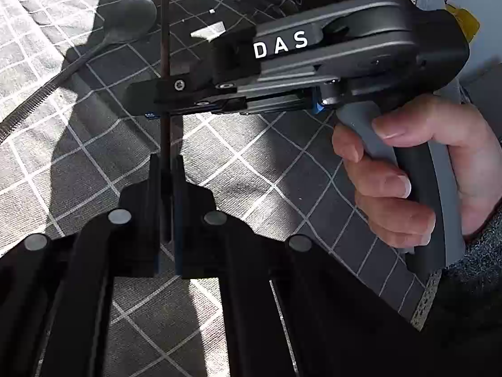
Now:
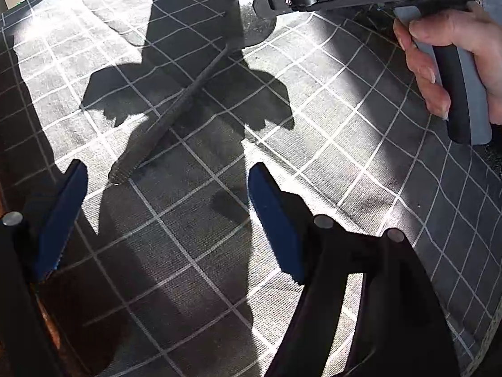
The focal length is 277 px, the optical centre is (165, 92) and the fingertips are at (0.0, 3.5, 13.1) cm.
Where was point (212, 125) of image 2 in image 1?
[89, 100]
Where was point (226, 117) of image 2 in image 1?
[102, 94]
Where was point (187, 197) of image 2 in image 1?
[56, 161]
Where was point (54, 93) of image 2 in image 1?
out of view
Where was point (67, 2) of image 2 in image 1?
out of view
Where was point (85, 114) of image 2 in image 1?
out of view
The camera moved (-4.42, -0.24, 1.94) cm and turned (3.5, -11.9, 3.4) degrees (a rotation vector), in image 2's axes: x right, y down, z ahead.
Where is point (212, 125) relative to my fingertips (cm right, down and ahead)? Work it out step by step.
In image 1: (89, 100)
Lens distortion: small
With the camera's turn undone = (89, 100) rotated by (-3.5, 11.9, -3.4) degrees = (149, 119)
Parallax in x = 149 - 212 = -63 px
Pixels from centre = 149 - 165 = -16 px
Depth = (focal length * move right - pixels from centre * move ahead) / parallax = (277 * (-4.42) - (-16) * 1.94) / (-63) = (-1224.34 - (-31.04)) / (-63) = -1193.3 / (-63) = 18.9 cm
Right of the camera = (x - centre x) * depth / focal length = (212 - 165) * 18.9 / 277 = 3.2 cm
Down from the camera = (y - centre y) * depth / focal length = (125 - 92) * 18.9 / 277 = 2.3 cm
From the fingertips = (right, down, depth) - fingertips = (3.2, 2.3, 18.9) - (0.0, 3.5, 13.1) = (3.2, -1.2, 5.8) cm
Between the fingers? no
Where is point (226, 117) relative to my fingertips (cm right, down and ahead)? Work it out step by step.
In image 1: (102, 94)
Lens distortion: small
With the camera's turn undone = (102, 94) rotated by (-3.5, 11.9, -3.4) degrees = (161, 113)
Parallax in x = 161 - 226 = -65 px
Pixels from centre = 161 - 165 = -4 px
Depth = (focal length * move right - pixels from centre * move ahead) / parallax = (277 * (-4.42) - (-4) * 1.94) / (-65) = (-1224.34 - (-7.76)) / (-65) = -1216.58 / (-65) = 18.7 cm
Right of the camera ≈ 4.2 cm
Down from the camera ≈ 1.8 cm
From the fingertips = (right, down, depth) - fingertips = (4.2, 1.8, 18.7) - (0.0, 3.5, 13.1) = (4.2, -1.7, 5.6) cm
Between the fingers? no
